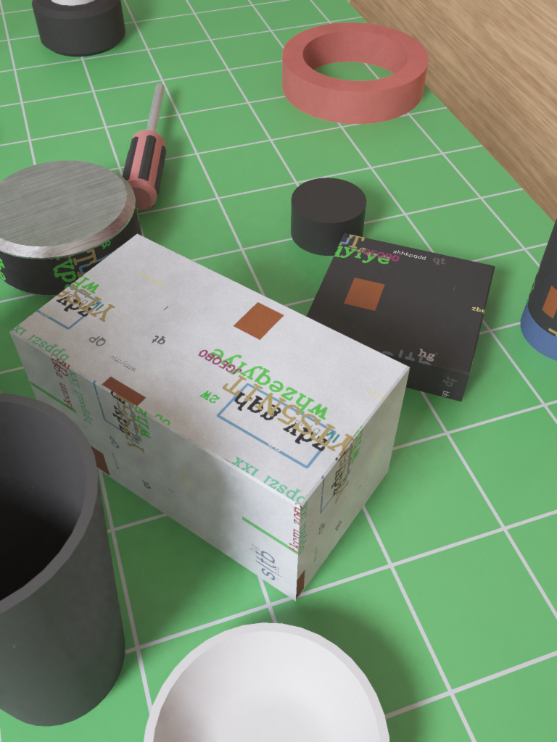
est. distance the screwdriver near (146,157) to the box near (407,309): 193 mm.
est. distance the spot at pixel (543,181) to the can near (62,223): 597 mm.
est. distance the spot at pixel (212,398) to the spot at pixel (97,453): 79 mm.
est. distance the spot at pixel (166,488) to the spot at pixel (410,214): 246 mm.
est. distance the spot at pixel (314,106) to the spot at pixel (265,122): 36 mm.
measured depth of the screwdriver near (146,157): 444 mm.
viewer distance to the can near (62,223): 384 mm.
